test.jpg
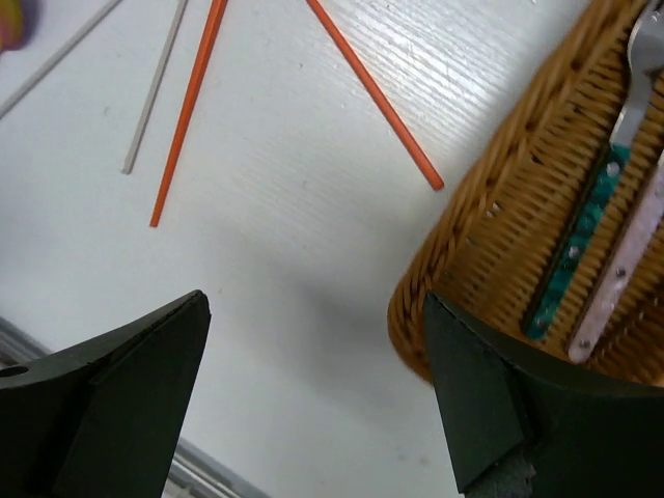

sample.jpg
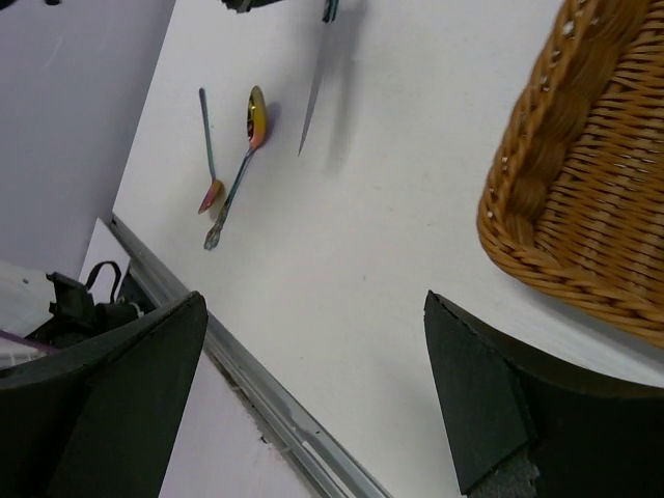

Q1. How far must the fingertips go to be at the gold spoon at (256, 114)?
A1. Around 13.7 inches.

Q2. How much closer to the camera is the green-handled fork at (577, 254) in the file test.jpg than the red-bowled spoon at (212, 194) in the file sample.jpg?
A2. 11.0 inches.

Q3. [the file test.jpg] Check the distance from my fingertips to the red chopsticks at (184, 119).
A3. Around 7.0 inches.

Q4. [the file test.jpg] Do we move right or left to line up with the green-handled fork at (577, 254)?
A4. Right.

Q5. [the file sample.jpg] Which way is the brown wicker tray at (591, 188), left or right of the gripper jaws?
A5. Right.

